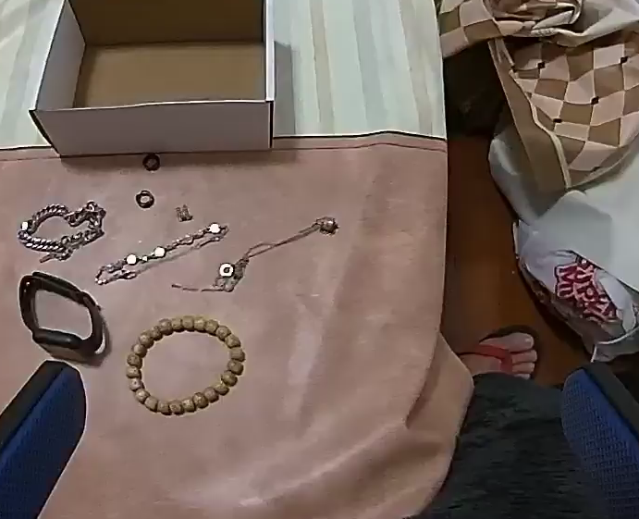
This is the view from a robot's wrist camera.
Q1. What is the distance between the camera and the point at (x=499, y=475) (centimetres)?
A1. 33.1 cm.

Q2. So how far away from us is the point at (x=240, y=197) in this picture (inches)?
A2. 17.1 in from the camera.

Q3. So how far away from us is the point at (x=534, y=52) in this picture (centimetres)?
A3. The camera is 83.8 cm from the point at (x=534, y=52).

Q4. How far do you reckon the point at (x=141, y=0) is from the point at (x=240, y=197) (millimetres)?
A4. Straight line: 188 mm.

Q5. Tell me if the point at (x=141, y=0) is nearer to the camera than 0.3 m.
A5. No

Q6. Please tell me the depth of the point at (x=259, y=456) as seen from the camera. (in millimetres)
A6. Approximately 373 mm.

